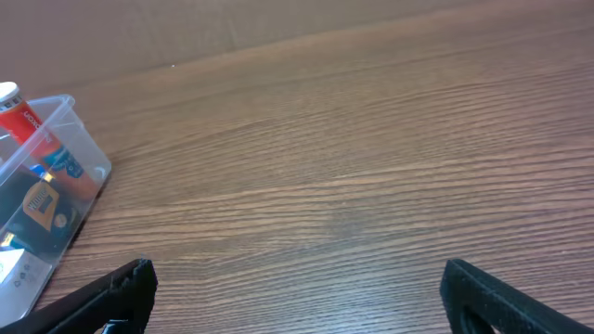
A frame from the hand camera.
Laterally, the box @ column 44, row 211 lies away from the gripper tips by 0.240 metres left.
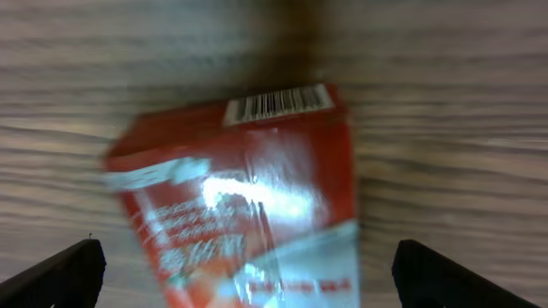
Laterally, the box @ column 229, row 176 lies away from the gripper tips by 0.004 metres left.
